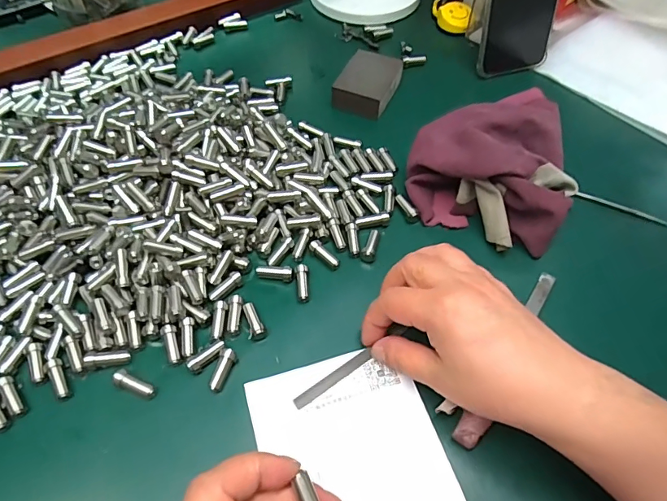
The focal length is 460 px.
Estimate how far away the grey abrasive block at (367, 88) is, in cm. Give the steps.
Edge pixels: (376, 52), (357, 115)
Actual size ≈ 6.5 cm
Apparent size = sqrt((376 - 357)^2 + (115 - 52)^2) = 66 px
Depth = focal length * actual size / apparent size = 460 * 6.5 / 66 = 45.3 cm
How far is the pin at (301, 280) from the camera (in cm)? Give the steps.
Edge pixels: (300, 263), (304, 302)
Actual size ≈ 2.9 cm
Apparent size = sqrt((304 - 300)^2 + (302 - 263)^2) = 39 px
Depth = focal length * actual size / apparent size = 460 * 2.9 / 39 = 34.2 cm
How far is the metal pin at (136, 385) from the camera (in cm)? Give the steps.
Edge pixels: (113, 373), (154, 396)
Actual size ≈ 2.9 cm
Apparent size = sqrt((154 - 113)^2 + (396 - 373)^2) = 47 px
Depth = focal length * actual size / apparent size = 460 * 2.9 / 47 = 28.4 cm
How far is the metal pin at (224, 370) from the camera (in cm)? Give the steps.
Edge pixels: (232, 349), (212, 392)
Actual size ≈ 3.0 cm
Apparent size = sqrt((232 - 212)^2 + (392 - 349)^2) = 47 px
Depth = focal length * actual size / apparent size = 460 * 3.0 / 47 = 29.4 cm
